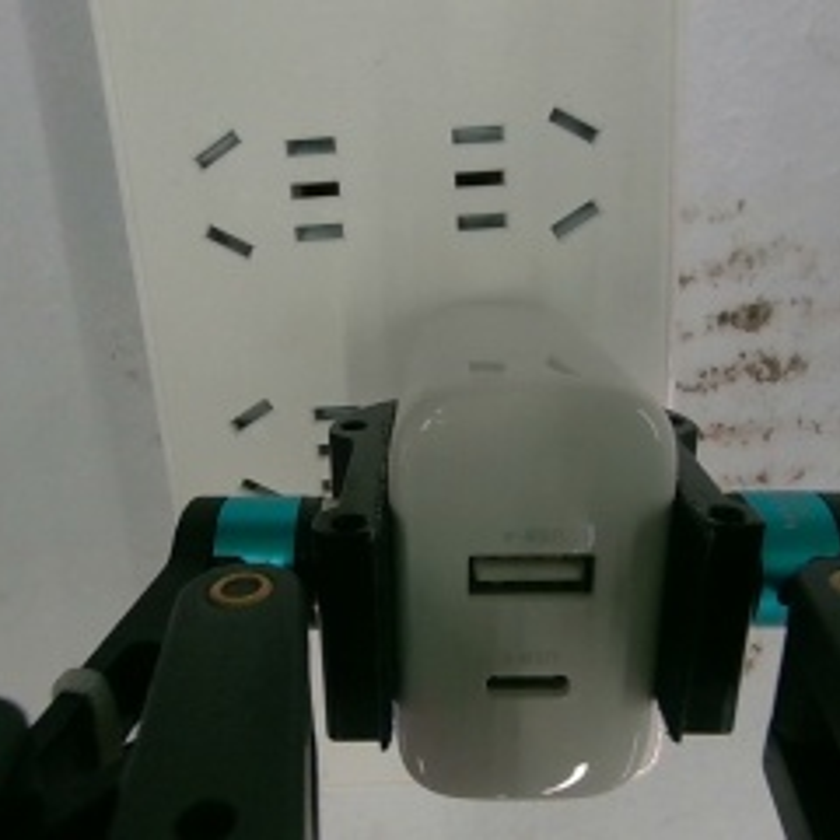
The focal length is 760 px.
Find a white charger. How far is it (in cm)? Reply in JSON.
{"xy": [533, 442], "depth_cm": 7.9}
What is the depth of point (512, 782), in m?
0.091
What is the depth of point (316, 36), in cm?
11.1
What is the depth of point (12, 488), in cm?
16.4
